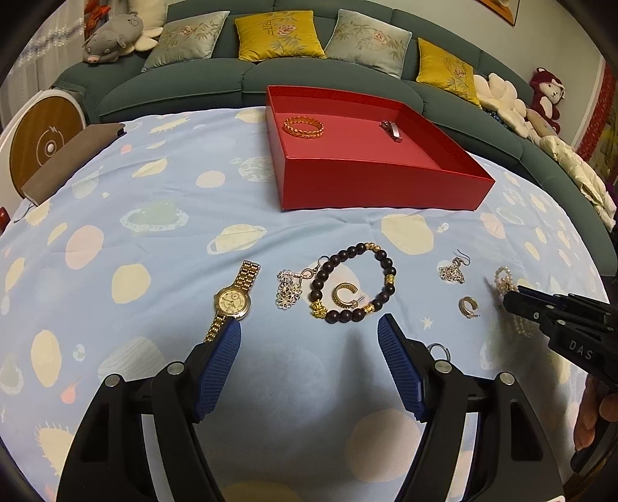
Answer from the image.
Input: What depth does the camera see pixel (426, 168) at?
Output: approx. 17.8 cm
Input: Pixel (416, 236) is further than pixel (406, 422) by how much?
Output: approx. 9.0 cm
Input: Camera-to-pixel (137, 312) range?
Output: approx. 12.4 cm
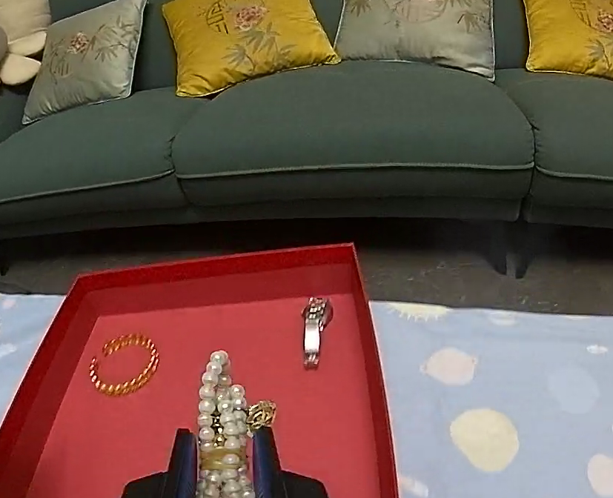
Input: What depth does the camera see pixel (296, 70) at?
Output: approx. 107.4 cm
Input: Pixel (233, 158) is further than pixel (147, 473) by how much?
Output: approx. 60.0 cm
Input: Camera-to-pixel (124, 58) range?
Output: approx. 115.2 cm
